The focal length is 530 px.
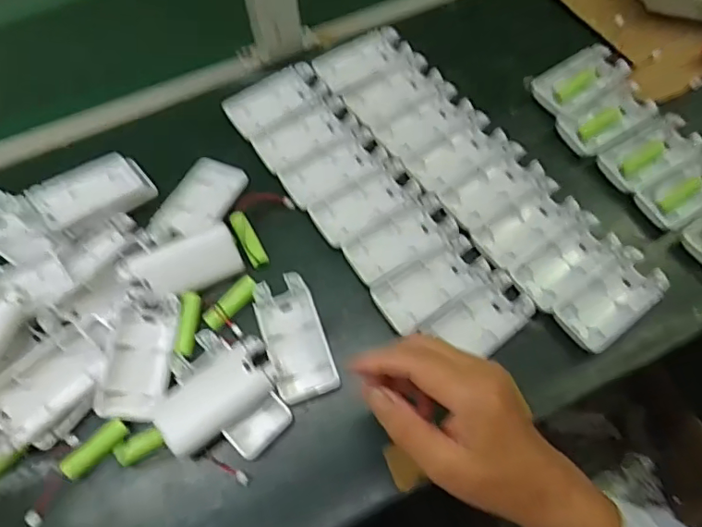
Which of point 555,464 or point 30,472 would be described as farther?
point 30,472

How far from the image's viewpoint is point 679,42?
0.501 metres

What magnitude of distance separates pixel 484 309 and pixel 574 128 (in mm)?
186

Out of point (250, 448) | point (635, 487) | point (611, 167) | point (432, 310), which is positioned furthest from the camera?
point (635, 487)

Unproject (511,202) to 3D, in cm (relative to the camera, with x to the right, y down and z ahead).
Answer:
(13.8, -5.2, 45.5)

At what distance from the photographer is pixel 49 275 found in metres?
0.420

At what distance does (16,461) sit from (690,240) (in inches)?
21.64

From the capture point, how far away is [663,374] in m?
0.889

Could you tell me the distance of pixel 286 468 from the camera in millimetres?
389

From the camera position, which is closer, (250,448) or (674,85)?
(250,448)

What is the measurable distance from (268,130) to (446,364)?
295mm

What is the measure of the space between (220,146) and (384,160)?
15.1cm

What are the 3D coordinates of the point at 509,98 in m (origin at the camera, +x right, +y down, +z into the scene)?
(0.151, -0.157, 0.502)

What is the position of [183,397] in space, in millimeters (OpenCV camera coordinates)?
(-125, 99, 392)

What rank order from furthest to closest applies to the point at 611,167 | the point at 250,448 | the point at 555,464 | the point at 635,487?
the point at 635,487 → the point at 611,167 → the point at 250,448 → the point at 555,464

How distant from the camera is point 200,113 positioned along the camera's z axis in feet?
1.626

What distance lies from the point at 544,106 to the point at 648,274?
17.6cm

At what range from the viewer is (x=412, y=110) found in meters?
0.492

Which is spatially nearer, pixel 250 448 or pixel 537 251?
pixel 250 448

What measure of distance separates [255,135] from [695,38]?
0.421m

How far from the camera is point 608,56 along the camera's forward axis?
0.495m

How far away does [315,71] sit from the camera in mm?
507

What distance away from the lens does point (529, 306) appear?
41.5 centimetres
